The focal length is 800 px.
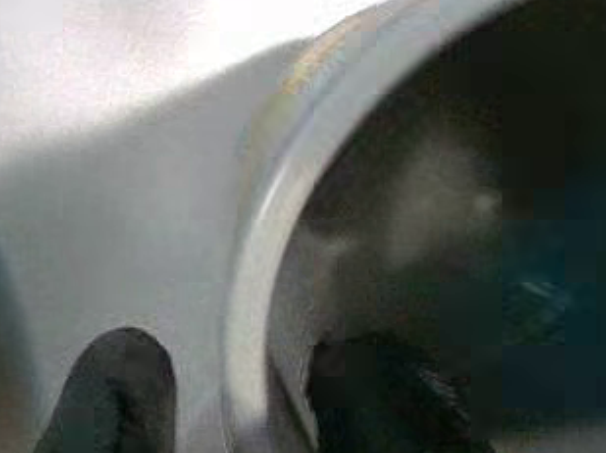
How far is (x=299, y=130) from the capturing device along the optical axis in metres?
0.08

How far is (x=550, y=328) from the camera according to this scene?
0.14 meters

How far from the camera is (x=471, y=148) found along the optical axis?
13.3 centimetres

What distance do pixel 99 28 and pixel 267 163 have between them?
0.07 metres

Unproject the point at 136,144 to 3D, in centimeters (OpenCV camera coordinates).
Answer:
(-3.0, -1.5, 14.1)

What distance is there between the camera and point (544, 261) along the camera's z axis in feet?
0.46

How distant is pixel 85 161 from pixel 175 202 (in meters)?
0.02

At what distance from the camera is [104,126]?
5.51 inches

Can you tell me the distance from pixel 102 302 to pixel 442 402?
7.7 cm

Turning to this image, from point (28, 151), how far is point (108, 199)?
0.02m

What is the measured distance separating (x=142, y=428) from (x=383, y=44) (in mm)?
43

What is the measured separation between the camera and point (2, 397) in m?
0.14

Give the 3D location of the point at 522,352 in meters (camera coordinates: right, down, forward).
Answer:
(0.037, 0.022, 0.140)

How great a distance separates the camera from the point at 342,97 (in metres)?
0.08

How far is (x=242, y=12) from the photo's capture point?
14.4cm

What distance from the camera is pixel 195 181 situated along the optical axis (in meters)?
0.14

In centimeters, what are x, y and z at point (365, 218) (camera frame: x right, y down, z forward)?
(1.0, -0.1, 13.4)
